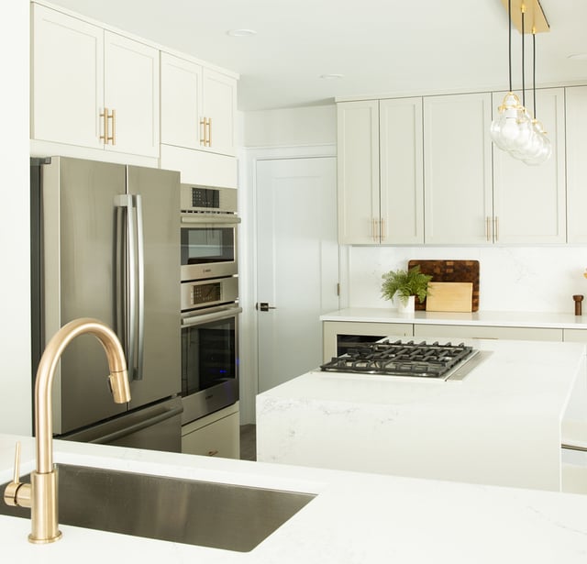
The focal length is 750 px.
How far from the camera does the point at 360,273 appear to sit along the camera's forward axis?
18.1 feet

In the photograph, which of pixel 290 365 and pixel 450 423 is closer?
pixel 450 423

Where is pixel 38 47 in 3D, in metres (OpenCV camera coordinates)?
(-1.04, -0.96, 3.08)

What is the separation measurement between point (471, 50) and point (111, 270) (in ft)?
7.28

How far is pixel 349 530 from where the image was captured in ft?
3.96

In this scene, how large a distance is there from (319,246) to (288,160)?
0.69 meters

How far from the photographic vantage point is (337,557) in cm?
110

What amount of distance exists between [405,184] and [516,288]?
3.39 ft

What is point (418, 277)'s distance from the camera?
504 centimetres

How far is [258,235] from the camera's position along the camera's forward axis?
19.0ft

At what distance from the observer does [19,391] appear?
2.29 meters

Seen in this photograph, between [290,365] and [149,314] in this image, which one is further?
[290,365]

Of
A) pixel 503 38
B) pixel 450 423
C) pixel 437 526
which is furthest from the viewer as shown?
pixel 503 38

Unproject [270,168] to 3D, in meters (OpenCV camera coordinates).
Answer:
(-0.18, -0.86, 5.72)

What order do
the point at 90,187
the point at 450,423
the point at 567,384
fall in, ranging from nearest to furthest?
1. the point at 450,423
2. the point at 567,384
3. the point at 90,187

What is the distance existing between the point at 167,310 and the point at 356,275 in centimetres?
218

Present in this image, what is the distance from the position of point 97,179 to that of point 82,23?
74 centimetres

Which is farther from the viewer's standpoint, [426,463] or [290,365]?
[290,365]

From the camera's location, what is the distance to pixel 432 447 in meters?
2.16

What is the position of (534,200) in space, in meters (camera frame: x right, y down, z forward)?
(1.52, -0.51, 4.75)

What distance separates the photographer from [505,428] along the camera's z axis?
6.78ft

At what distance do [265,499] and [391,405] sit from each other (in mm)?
796

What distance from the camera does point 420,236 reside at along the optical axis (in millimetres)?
5031
